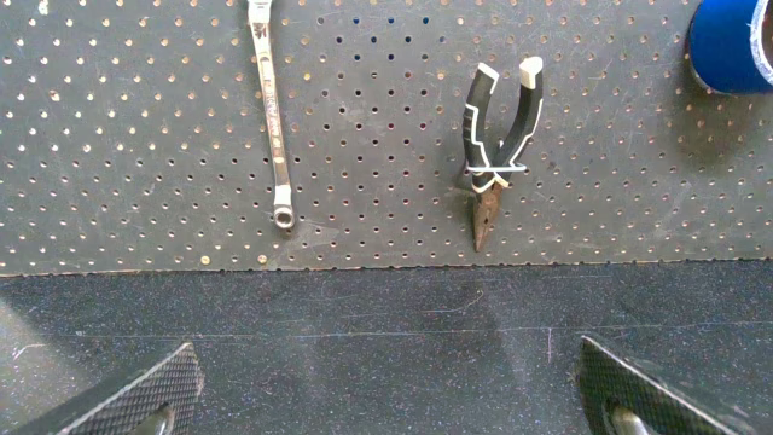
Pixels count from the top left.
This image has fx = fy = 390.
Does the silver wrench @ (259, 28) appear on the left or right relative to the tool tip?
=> I'd say left.
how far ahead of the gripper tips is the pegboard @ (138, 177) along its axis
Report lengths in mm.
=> I'd say 225mm.
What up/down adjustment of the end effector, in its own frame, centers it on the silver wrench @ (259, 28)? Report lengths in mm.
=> Move 72mm up.
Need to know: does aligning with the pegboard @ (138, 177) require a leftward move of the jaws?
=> yes
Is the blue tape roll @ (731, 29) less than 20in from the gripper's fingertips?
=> yes
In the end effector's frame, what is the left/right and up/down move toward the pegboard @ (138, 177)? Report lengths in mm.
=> It's 218mm left and 41mm down in the gripper's frame.
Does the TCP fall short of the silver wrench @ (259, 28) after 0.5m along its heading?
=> no
